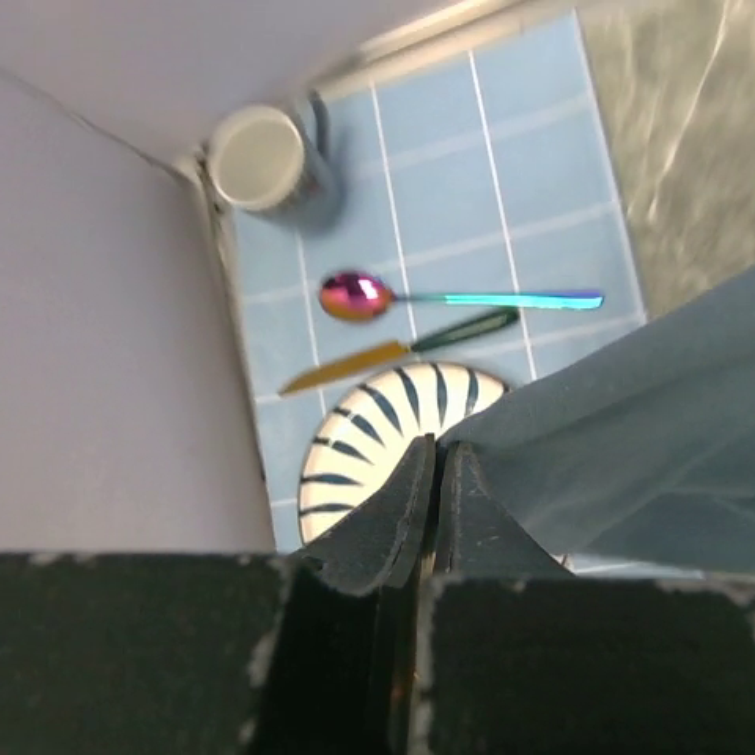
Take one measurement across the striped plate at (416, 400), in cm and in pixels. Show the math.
Physical size ≈ 15.3 cm
Opposite edges: (298, 491), (461, 366)
Size in pixels = sqrt((461 - 298)^2 + (491 - 366)^2) = 205 px
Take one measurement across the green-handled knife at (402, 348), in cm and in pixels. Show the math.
Physical size ≈ 19.3 cm
Opposite edges: (283, 385), (517, 313)
Size in pixels = sqrt((517 - 283)^2 + (385 - 313)^2) = 245 px
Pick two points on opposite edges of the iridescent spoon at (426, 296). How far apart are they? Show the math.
Physical size ≈ 20.7 cm
Opposite edges: (320, 296), (603, 296)
Size in pixels = 603 - 320 = 283 px
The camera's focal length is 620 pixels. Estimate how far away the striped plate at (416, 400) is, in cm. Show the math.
Depth = focal length * physical size / size in pixels = 620 * 15.3 / 205 = 46.3 cm
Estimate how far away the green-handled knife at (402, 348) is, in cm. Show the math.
Depth = focal length * physical size / size in pixels = 620 * 19.3 / 245 = 48.8 cm
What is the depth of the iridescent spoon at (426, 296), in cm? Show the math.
Depth = focal length * physical size / size in pixels = 620 * 20.7 / 283 = 45.3 cm
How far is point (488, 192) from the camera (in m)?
0.463
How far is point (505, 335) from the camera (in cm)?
45.0
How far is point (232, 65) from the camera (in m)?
0.470
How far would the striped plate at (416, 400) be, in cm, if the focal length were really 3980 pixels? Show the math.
Depth = focal length * physical size / size in pixels = 3980 * 15.3 / 205 = 297.0 cm
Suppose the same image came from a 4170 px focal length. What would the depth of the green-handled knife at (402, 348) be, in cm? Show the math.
Depth = focal length * physical size / size in pixels = 4170 * 19.3 / 245 = 328.5 cm
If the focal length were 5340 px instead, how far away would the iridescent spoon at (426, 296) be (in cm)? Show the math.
Depth = focal length * physical size / size in pixels = 5340 * 20.7 / 283 = 390.6 cm
